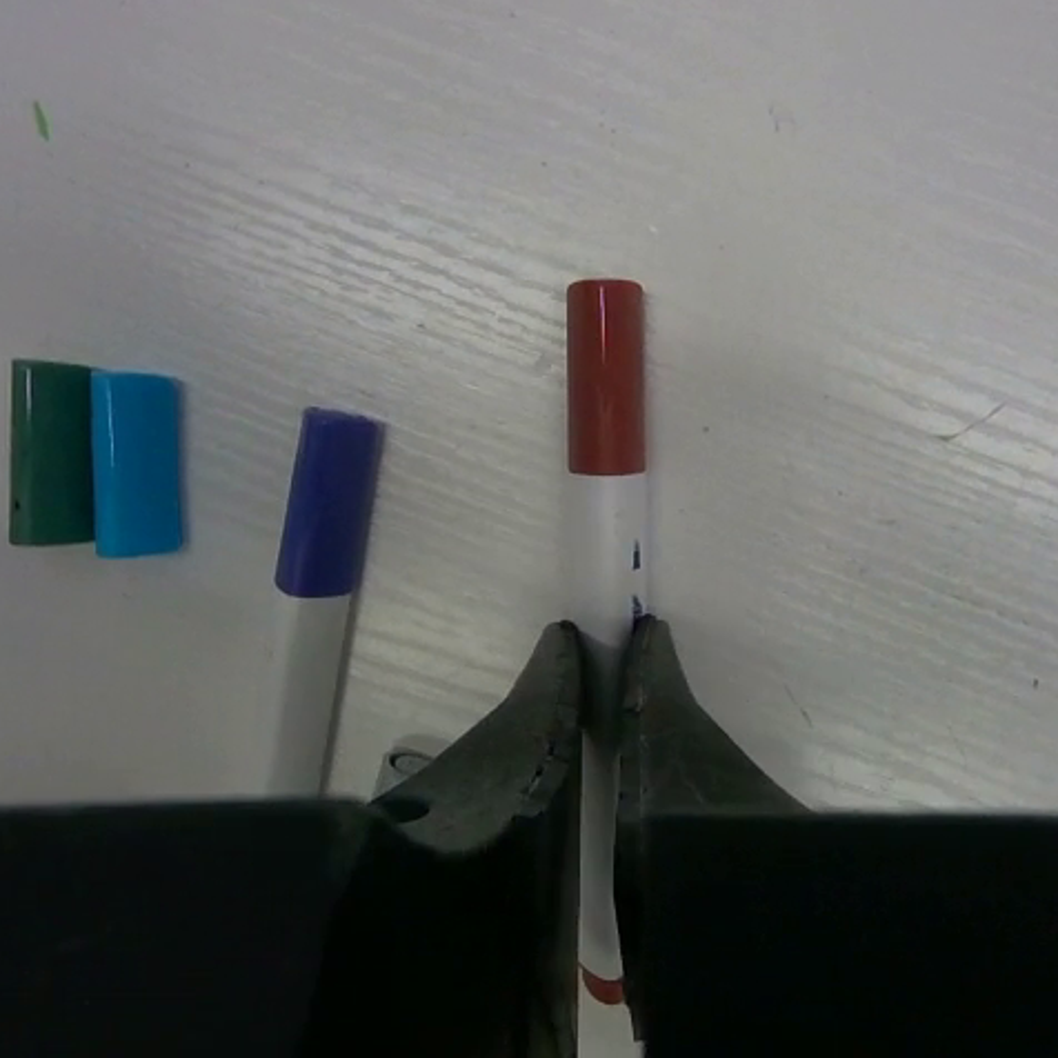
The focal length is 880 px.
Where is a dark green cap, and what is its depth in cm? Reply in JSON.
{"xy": [52, 452], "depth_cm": 13.6}
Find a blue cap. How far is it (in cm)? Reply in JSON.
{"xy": [136, 463], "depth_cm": 13.7}
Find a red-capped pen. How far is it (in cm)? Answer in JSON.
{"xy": [607, 550], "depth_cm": 13.8}
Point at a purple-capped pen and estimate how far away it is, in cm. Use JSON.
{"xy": [318, 616], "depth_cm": 14.7}
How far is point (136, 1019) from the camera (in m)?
0.030
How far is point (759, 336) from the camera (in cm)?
13.8
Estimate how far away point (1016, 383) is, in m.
0.138
